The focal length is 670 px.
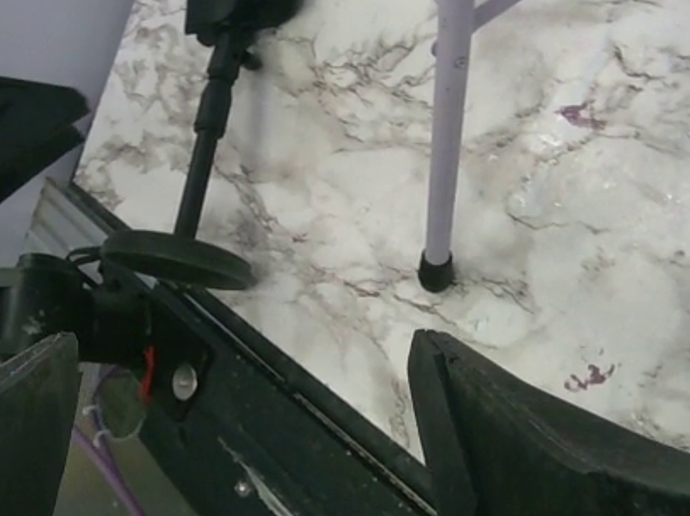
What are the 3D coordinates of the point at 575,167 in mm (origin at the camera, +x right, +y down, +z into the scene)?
(118, -47, 357)

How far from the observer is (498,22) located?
0.400 m

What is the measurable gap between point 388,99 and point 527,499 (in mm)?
380

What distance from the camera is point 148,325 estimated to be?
1.837 feet

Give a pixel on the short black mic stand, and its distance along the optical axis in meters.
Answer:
(209, 138), 0.492 meters

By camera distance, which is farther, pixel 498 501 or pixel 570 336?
pixel 570 336

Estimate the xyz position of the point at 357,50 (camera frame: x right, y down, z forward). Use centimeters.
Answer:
(0.8, -14.5, 46.8)

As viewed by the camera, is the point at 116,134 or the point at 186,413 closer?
the point at 186,413

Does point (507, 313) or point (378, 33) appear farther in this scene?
point (378, 33)

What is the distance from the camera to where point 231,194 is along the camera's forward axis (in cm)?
53.6

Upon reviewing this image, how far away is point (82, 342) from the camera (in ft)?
1.601

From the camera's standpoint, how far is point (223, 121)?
0.498m

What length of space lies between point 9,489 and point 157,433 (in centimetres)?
46.9

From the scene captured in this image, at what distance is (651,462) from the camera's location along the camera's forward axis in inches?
3.10

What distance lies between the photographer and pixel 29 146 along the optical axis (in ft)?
1.014

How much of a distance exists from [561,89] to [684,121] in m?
0.065

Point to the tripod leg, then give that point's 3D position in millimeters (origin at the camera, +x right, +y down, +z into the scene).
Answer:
(456,72), at (43, -74, 270)

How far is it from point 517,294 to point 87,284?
0.410m

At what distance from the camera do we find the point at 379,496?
0.402 m
